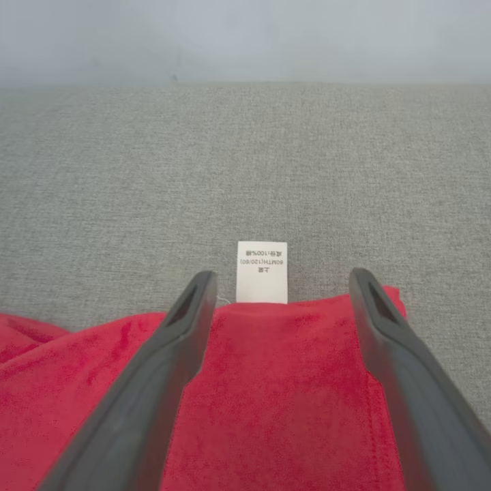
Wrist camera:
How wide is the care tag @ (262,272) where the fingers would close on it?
around 2.7 centimeters
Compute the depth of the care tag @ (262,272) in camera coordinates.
around 17.5 centimeters
